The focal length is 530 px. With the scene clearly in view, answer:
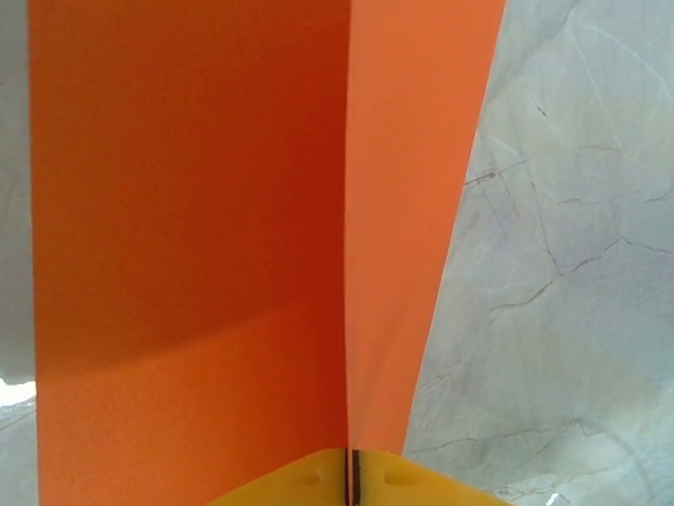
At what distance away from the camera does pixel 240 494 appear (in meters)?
0.071

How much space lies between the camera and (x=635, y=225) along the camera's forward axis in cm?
19.7

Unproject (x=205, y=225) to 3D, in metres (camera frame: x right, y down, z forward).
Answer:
(-0.025, -0.005, 0.104)

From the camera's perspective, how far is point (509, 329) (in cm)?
17.4

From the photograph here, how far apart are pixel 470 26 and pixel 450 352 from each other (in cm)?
9.1

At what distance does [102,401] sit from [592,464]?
241 millimetres

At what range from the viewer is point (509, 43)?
13.3 centimetres

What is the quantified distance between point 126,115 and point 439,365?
0.112m

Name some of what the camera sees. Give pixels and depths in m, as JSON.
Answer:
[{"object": "orange sheet", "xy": [195, 225], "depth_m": 0.103}]

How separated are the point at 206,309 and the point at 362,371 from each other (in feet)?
0.165

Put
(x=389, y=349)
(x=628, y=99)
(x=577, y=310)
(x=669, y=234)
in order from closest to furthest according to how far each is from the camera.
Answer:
(x=389, y=349) < (x=628, y=99) < (x=577, y=310) < (x=669, y=234)

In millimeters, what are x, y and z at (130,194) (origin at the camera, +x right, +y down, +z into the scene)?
(-36, -10, 94)

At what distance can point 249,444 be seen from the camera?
0.419ft

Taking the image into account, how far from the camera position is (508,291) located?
0.166 m

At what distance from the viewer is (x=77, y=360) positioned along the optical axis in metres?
0.098

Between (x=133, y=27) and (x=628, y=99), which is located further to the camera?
(x=628, y=99)

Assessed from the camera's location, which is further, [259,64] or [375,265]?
[375,265]

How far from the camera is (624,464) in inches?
11.01
